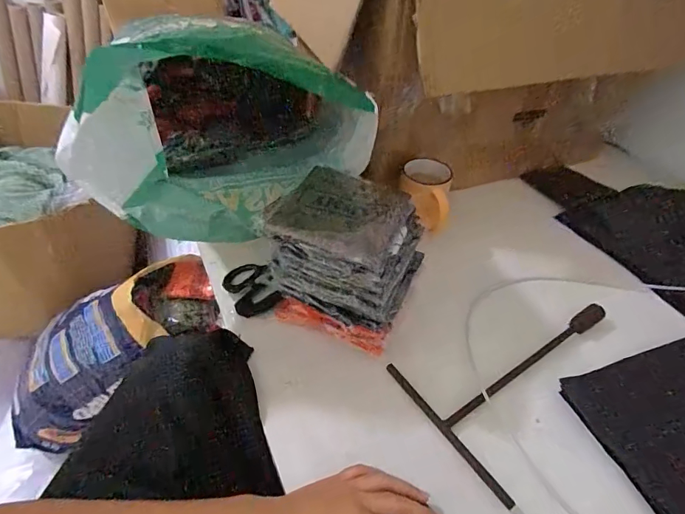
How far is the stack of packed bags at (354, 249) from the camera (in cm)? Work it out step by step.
Edges: (264, 211), (419, 268)
Physical size ≈ 19.9 cm
Size in the image = √((419 − 264)² + (268 − 211)²) = 165 px
Focal length ≈ 420 px
Distance from the camera = focal length × physical size ÷ size in the image = 420 × 19.9 ÷ 165 = 50.7 cm
